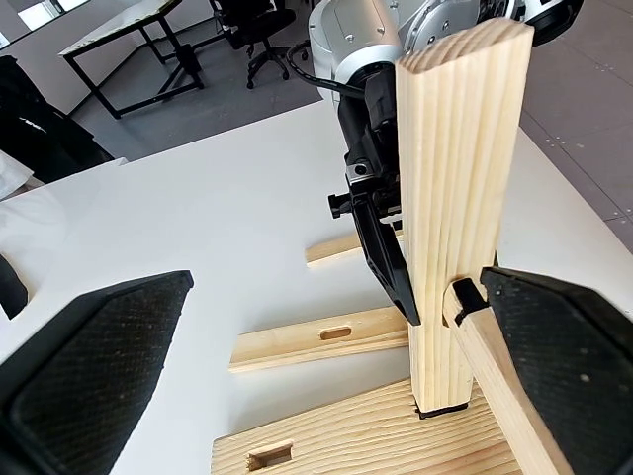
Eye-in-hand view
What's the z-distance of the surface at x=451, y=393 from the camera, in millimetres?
203 mm
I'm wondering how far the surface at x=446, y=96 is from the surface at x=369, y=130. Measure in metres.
0.09 m
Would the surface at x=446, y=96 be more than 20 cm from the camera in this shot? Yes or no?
No
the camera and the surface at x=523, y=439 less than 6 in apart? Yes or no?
Yes
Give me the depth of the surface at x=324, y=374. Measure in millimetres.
280 mm
